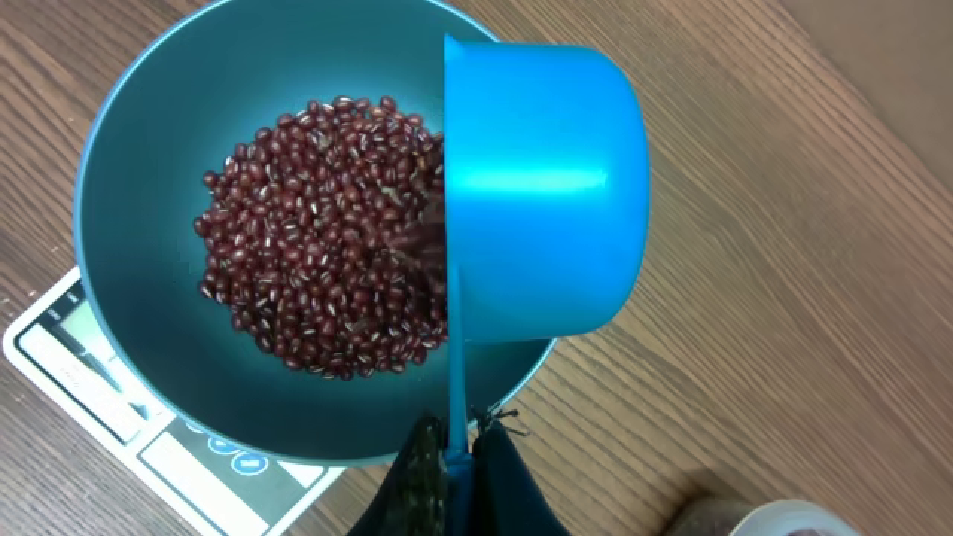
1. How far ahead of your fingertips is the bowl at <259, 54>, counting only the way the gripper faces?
13.0 centimetres
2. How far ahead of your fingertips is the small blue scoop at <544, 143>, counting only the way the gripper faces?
2.7 centimetres
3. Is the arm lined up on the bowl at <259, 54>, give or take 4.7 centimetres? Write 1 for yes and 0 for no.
0
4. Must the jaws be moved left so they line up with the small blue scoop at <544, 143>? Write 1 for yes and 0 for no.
0
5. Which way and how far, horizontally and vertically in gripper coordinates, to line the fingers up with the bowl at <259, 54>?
8.3 centimetres left, 6.9 centimetres up
